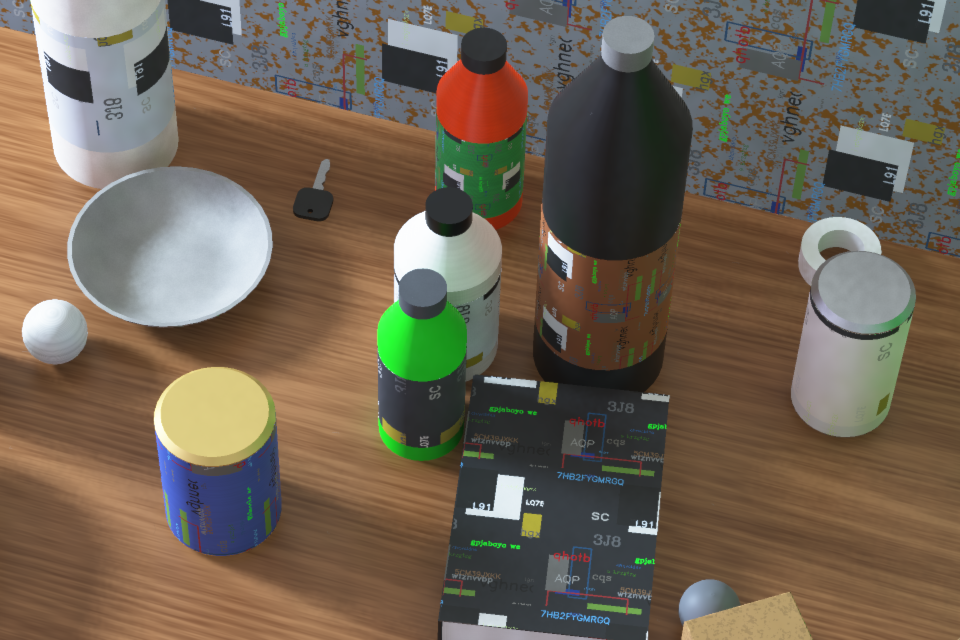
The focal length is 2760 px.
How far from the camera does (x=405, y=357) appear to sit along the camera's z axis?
5.606 ft

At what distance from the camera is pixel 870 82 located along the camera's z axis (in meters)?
2.084

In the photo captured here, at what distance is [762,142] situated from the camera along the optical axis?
2.171 metres

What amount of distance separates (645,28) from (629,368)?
10.92 inches

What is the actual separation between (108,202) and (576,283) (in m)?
0.359

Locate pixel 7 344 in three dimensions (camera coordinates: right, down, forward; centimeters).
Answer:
(-31.6, 1.6, 184.1)

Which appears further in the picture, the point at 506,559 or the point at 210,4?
the point at 210,4

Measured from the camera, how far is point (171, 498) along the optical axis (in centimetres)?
171.2

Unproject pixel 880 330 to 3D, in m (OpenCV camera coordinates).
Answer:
(0.249, 0.007, 1.715)

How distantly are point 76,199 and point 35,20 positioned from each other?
14.9cm

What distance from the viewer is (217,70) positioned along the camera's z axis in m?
2.299

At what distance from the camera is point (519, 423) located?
177.5cm

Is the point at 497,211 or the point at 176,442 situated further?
the point at 497,211

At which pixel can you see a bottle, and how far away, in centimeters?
(611, 217), 166.5 centimeters

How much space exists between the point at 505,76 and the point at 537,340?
0.175 meters

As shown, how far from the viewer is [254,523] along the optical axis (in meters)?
1.723

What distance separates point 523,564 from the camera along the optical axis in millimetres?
1711

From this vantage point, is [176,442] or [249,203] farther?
[249,203]
